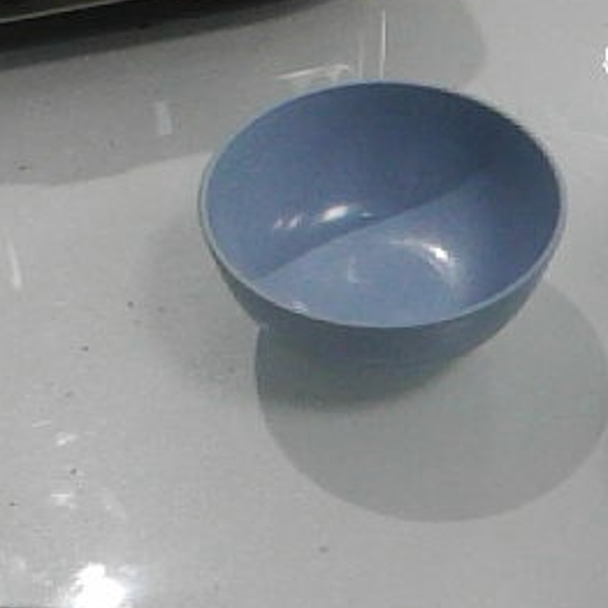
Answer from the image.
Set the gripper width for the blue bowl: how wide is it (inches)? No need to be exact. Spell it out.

five inches

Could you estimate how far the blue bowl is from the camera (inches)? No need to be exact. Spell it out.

nineteen inches

